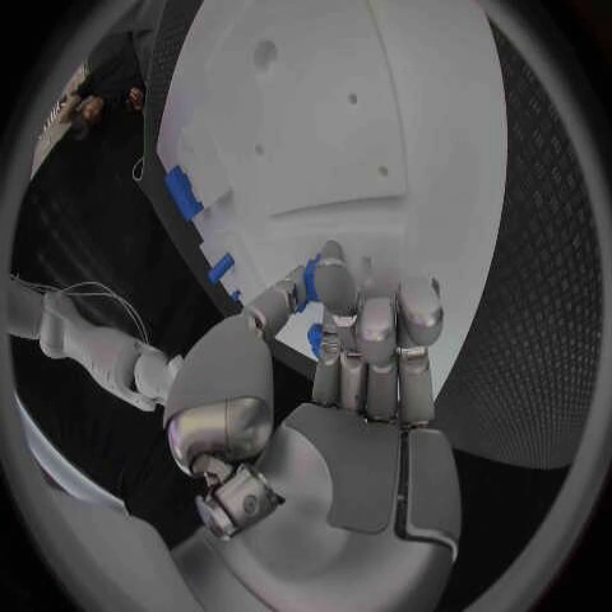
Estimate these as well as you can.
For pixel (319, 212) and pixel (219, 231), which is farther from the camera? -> Pixel (219, 231).
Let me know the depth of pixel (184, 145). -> 12.5 cm.
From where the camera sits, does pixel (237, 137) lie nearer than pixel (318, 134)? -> No.
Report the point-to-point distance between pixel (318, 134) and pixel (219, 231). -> 19.0 cm.
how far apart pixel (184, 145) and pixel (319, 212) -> 16.7 cm.
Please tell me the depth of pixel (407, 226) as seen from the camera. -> 8.4 cm.
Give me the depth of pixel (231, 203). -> 16.1 cm.
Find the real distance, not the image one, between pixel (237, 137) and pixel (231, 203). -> 7.2 cm.
